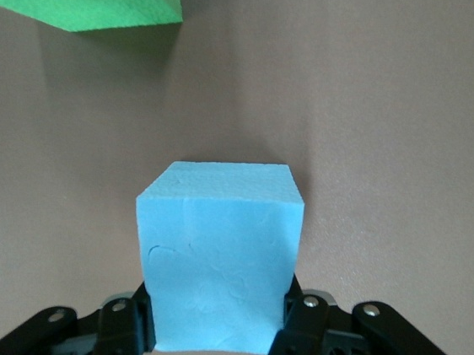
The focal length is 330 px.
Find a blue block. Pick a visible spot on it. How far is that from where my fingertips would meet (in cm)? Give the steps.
Where the fingertips would meet: pixel (223, 272), depth ~ 16.4 cm
Blue block: pixel (219, 223), depth ~ 10.8 cm
Ahead = object depth - fingertip depth = 10.8 - 16.4 = -5.6 cm
Right of the fingertips ~ 0.2 cm
Down from the fingertips ~ -3.7 cm
Straight-line distance = sqrt(ahead**2 + right**2 + down**2) = sqrt((-5.6)**2 + 0.2**2 + (-3.7)**2) = 6.7 cm
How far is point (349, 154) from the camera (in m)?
0.166
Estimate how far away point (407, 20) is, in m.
0.154
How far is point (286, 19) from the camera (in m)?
0.157
